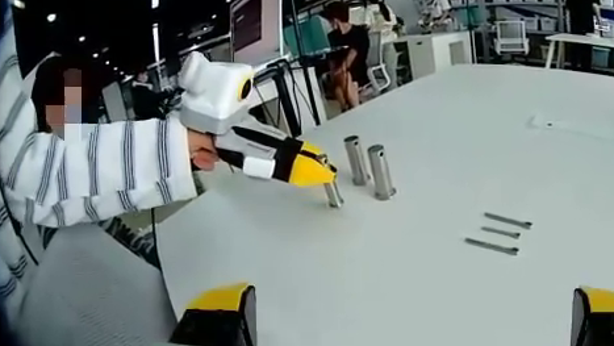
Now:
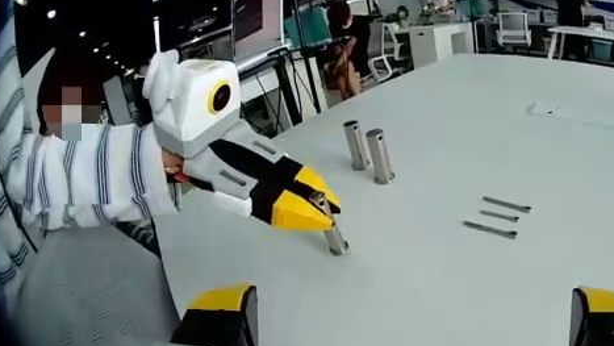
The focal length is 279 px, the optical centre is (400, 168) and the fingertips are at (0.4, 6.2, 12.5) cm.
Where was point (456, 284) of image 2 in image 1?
[458, 301]
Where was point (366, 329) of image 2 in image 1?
[367, 341]
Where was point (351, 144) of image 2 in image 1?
[352, 158]
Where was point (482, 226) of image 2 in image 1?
[484, 242]
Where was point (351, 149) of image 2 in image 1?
[352, 163]
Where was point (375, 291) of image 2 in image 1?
[376, 305]
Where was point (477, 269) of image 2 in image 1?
[479, 285]
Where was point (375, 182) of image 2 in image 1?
[376, 197]
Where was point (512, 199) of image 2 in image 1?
[513, 214]
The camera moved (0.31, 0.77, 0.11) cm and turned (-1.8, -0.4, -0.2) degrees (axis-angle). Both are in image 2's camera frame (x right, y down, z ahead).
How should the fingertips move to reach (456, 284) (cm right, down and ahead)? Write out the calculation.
Match in image 1: (458, 301)
Lens distortion: too large to triangulate
Depth by eye ≈ 20.0 cm
Right of the camera ≈ 4.4 cm
Down from the camera ≈ 9.1 cm
Offset = (right, down, depth) - fingertips = (4.4, 9.1, 20.0) - (0.4, 6.2, 12.5) = (4.0, 2.9, 7.5) cm
Between the fingers? no
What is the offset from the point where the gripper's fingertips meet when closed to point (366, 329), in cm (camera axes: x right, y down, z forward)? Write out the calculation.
Match in image 1: (367, 341)
Lens distortion: too large to triangulate
Depth by eye ≈ 17.7 cm
Right of the camera ≈ -2.5 cm
Down from the camera ≈ 11.7 cm
Offset = (right, down, depth) - fingertips = (-2.5, 11.7, 17.7) - (0.4, 6.2, 12.5) = (-2.9, 5.5, 5.2) cm
Between the fingers? no
